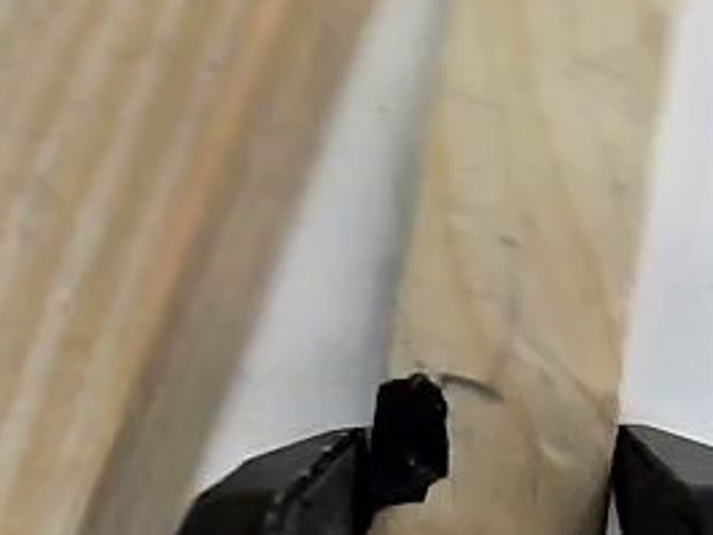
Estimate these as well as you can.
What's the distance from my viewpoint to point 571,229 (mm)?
Approximately 96 millimetres.

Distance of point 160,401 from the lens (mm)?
100 millimetres.

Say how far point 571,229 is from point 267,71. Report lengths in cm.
It comes to 4.1 centimetres.

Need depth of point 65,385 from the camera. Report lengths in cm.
Maybe 9.7 centimetres.

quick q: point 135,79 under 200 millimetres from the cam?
yes

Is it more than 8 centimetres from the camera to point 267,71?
yes

